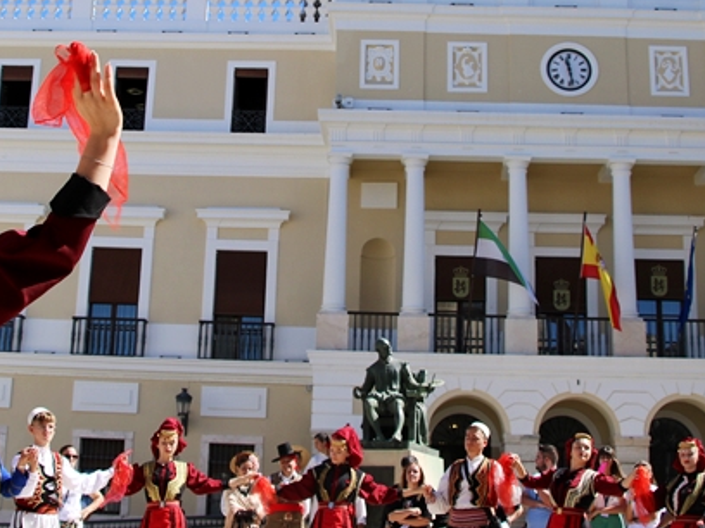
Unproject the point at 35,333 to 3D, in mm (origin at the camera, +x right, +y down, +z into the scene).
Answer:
(-6719, 1479, 26865)

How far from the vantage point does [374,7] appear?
2680 cm

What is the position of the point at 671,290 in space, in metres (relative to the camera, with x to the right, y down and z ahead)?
(6.75, 0.55, 27.34)

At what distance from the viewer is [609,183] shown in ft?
91.0

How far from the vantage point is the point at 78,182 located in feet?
9.36

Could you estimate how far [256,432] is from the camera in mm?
26369

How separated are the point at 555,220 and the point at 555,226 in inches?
6.0

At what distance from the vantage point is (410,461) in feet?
36.6

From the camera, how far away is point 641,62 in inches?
1071

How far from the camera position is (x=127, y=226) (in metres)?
27.5

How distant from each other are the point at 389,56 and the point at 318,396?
744 centimetres

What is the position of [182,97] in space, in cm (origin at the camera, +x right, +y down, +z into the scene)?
(-382, -374, 2823)

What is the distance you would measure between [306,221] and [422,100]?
3.63 meters

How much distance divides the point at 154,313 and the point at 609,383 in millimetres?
9514

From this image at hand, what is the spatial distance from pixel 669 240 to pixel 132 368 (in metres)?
11.7

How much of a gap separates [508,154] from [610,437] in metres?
6.06

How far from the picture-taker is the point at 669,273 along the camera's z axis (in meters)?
27.5

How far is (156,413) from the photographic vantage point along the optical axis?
26338mm
